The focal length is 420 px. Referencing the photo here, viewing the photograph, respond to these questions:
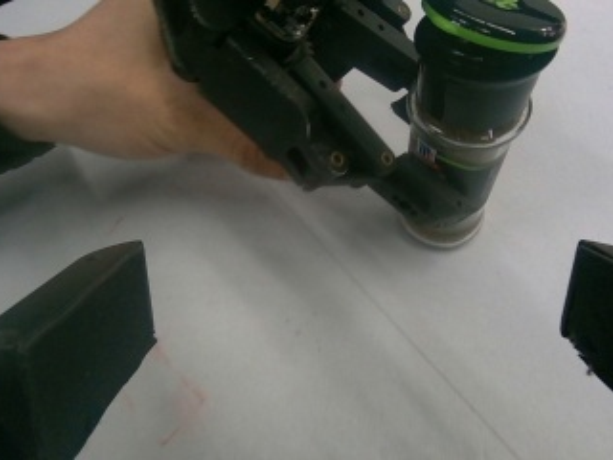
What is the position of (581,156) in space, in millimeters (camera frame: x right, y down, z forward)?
(147, -39, 217)

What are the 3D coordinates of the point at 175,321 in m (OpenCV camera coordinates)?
(-0.062, 0.043, 0.198)

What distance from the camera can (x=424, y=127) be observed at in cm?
14.2

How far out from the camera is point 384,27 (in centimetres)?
16.3

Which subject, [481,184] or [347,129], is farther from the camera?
[481,184]

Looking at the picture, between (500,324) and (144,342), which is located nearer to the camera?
(144,342)

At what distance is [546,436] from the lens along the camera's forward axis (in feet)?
0.511

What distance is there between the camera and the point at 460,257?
0.196 m

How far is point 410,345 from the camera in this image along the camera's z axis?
17.9 cm

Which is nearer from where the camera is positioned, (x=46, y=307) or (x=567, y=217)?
(x=46, y=307)

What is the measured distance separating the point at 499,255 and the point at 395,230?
5.0 cm

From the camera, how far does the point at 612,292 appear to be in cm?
7.7

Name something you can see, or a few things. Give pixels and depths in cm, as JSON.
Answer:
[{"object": "jar", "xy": [472, 123], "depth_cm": 13.1}]

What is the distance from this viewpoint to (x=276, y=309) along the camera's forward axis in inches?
7.67

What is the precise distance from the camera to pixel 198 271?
0.689 feet

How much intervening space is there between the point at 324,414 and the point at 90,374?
12.1 centimetres

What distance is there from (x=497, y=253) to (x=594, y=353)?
118mm

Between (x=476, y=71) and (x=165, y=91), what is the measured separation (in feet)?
0.350
